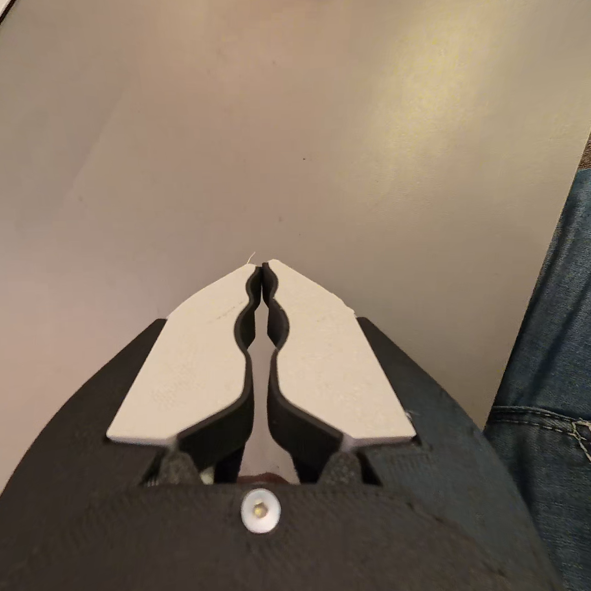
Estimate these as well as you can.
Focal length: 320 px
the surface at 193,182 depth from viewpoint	19.9 cm
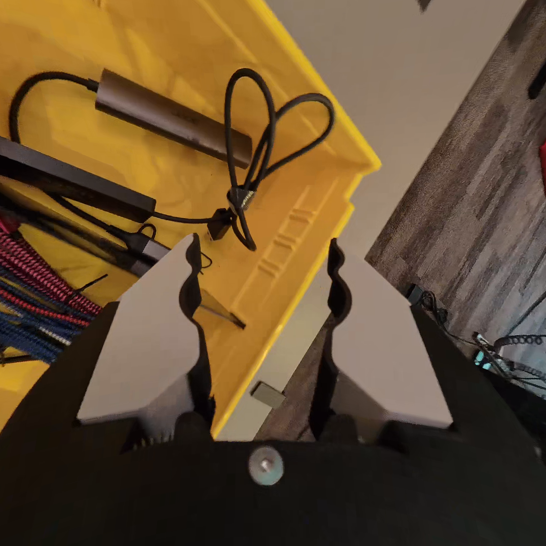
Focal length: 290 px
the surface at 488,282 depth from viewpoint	198.1 cm
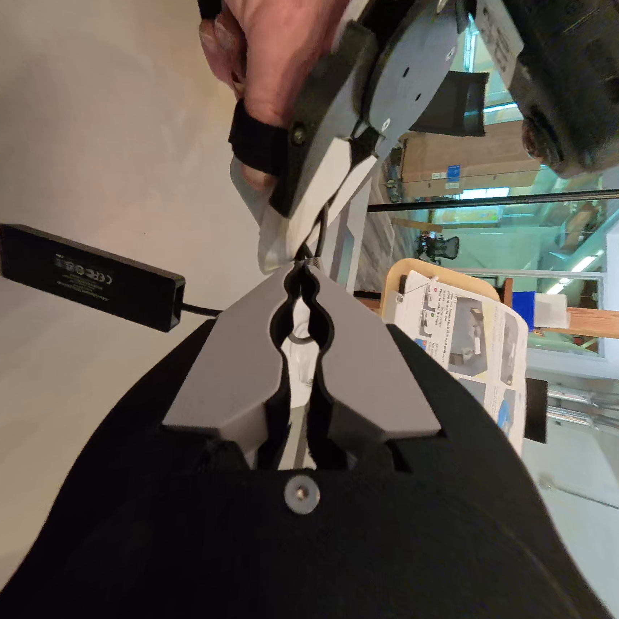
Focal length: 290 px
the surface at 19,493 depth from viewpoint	19.6 cm
